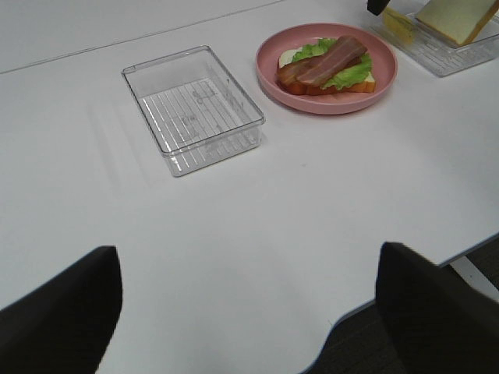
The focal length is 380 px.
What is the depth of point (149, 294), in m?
0.374
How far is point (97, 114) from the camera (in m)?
0.555
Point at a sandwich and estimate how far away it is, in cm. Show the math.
Position in the image: (328, 66)
Opposite edges: (278, 67), (371, 63)
Apparent size = √((371 − 278)² + (67 − 63)²) = 93 px
Physical size ≈ 13.5 cm
Distance = focal length × physical size / apparent size = 380 × 13.5 / 93 = 55.2 cm
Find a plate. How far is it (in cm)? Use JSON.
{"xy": [291, 38], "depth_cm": 63.4}
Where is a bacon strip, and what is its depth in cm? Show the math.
Position in the image: (347, 48)
Opposite edges: (324, 54), (337, 72)
Apparent size = √((337 − 324)² + (72 − 54)²) = 22 px
Physical size ≈ 3.3 cm
Distance = focal length × physical size / apparent size = 380 × 3.3 / 22 = 57.0 cm
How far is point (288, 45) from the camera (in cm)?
63.2
